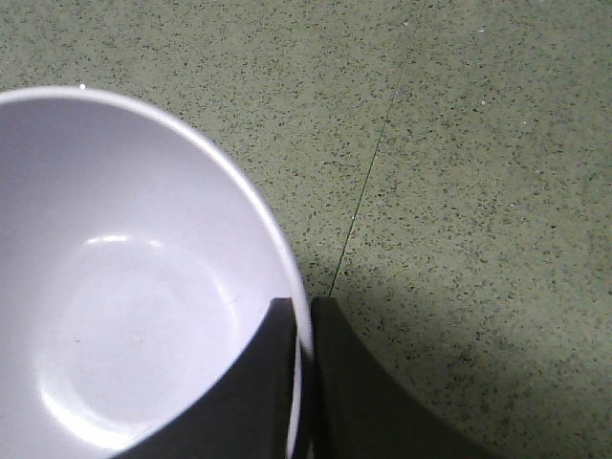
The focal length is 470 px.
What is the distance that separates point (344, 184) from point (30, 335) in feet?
0.72

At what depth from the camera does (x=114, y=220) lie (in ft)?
0.53

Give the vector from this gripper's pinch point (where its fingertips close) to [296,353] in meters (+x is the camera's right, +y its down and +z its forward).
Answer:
(-0.002, 0.000, -0.017)

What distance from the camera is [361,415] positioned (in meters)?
0.07

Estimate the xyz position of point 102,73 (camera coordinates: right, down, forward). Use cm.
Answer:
(-17.6, -12.2, 41.3)

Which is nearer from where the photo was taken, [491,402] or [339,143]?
[491,402]

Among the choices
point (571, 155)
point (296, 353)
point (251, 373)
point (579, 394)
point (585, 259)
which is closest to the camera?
point (251, 373)

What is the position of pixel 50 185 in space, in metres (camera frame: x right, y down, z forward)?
(-0.080, -0.009, 0.149)

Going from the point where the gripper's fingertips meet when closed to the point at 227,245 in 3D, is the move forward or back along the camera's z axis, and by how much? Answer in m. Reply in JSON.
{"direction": "forward", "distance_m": 0.026}

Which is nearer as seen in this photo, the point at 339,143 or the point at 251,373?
the point at 251,373

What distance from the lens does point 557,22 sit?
1.247 ft

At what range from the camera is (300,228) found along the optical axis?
321mm

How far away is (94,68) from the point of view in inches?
16.45

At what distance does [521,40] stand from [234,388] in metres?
0.39

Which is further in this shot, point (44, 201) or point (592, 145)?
point (592, 145)

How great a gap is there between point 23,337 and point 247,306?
7.8cm

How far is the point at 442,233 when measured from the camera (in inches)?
12.05

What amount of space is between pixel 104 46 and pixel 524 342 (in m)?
0.41

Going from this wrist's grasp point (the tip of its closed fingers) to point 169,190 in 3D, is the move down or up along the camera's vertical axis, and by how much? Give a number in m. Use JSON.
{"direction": "up", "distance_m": 0.037}

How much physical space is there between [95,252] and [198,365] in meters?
0.05

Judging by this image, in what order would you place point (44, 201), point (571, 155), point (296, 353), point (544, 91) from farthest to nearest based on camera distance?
point (544, 91)
point (571, 155)
point (44, 201)
point (296, 353)

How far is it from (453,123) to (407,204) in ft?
0.24

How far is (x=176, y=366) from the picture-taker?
0.15 m

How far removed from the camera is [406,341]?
0.28 meters

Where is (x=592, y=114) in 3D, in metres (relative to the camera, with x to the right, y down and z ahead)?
(0.198, -0.069, 0.332)

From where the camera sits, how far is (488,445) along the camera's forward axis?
0.25 meters

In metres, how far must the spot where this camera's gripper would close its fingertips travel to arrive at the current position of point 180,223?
0.06
